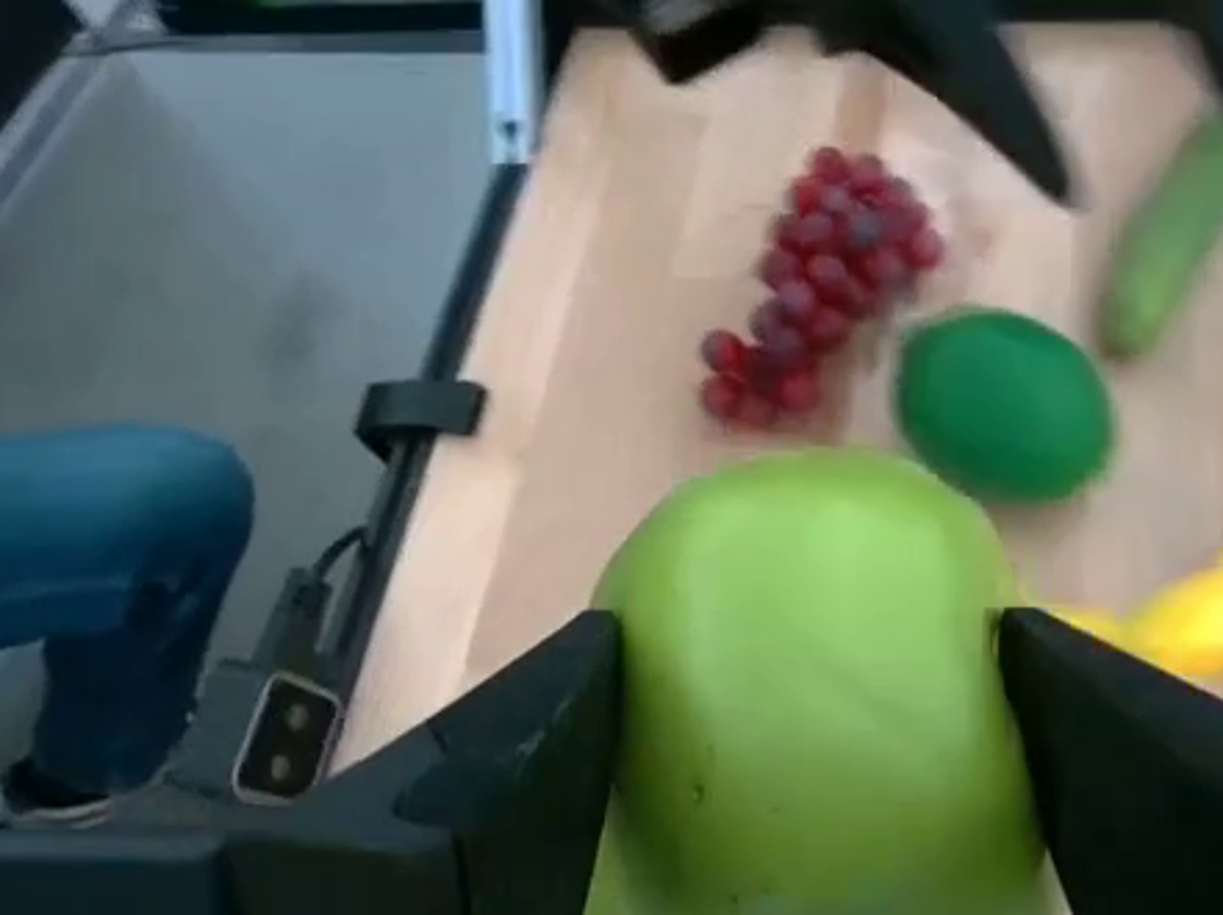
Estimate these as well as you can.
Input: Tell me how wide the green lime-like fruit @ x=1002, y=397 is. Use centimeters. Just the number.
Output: 7
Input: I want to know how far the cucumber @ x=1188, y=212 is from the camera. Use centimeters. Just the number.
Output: 37
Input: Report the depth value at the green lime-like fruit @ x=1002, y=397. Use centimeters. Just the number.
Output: 31
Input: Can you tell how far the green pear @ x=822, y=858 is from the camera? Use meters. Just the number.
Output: 0.09
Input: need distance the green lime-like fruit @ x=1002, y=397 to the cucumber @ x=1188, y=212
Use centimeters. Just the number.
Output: 14
